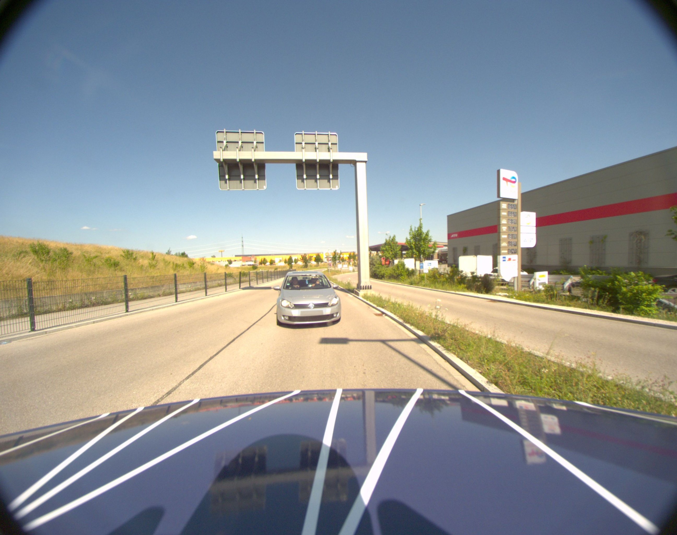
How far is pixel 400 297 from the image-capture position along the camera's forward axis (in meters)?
12.9

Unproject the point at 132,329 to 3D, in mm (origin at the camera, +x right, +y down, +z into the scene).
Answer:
(-6030, 1716, 6903)

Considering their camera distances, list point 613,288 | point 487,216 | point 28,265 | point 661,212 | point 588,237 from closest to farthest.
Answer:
point 613,288, point 28,265, point 661,212, point 588,237, point 487,216

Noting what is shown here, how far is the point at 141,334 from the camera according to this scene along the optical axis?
6.34m

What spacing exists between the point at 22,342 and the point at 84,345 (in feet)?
5.04

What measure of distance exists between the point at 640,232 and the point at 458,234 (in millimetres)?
20636

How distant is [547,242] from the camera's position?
24.4 meters

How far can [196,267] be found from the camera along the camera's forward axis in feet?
120

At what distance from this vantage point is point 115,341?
5757 millimetres

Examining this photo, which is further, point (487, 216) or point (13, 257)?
point (487, 216)

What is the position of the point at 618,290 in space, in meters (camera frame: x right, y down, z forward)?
(9.49, 0.70, 8.08)

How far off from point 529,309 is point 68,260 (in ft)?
97.6

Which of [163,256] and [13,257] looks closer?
[13,257]

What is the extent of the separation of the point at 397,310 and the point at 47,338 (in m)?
9.44

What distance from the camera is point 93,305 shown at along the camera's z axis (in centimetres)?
1168

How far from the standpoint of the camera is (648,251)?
1735 cm

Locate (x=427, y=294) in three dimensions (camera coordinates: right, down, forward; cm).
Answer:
(507, 141, 1369)

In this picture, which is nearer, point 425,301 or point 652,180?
point 425,301

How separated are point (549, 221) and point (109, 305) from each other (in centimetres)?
3584

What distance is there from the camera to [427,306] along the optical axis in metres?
10.0

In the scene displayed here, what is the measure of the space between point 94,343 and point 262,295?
32.0 feet

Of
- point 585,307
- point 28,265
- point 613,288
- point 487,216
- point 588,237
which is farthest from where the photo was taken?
point 487,216

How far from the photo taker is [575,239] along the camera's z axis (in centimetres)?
2188
